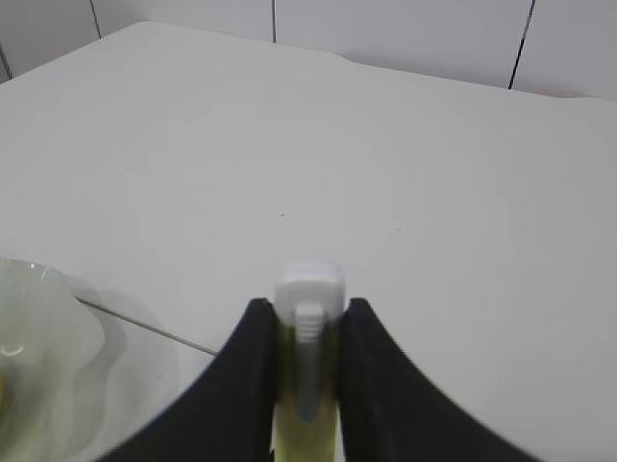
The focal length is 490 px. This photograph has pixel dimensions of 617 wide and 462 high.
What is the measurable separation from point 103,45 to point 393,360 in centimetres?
93.7

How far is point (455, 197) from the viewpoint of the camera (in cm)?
53.2

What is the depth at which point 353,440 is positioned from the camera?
93 mm

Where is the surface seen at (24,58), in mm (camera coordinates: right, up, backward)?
(-684, 418, -1188)

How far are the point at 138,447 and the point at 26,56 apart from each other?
1369mm

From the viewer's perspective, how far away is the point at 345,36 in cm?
81.4

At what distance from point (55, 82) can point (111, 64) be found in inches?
3.74

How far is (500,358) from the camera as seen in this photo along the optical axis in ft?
1.240

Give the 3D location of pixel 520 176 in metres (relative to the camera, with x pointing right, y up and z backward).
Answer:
(0.241, 0.063, -0.564)

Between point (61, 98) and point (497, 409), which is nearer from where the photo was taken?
point (497, 409)

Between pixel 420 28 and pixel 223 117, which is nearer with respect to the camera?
pixel 223 117

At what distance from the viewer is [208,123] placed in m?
0.654

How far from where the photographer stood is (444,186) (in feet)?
1.797

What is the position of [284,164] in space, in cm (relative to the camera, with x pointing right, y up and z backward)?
(-2.9, 7.8, -58.0)

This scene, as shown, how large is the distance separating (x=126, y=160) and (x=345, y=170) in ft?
0.848

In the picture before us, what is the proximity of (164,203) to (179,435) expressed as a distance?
0.477 metres

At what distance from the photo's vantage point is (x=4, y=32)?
3.806 ft

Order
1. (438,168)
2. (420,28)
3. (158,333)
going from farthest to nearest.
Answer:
(420,28), (438,168), (158,333)

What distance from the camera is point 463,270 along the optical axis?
44.7cm

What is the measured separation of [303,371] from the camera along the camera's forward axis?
0.361ft

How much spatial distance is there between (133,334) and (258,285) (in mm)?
106

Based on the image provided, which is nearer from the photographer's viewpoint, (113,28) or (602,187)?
(602,187)

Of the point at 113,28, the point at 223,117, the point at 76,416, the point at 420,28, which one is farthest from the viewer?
the point at 113,28
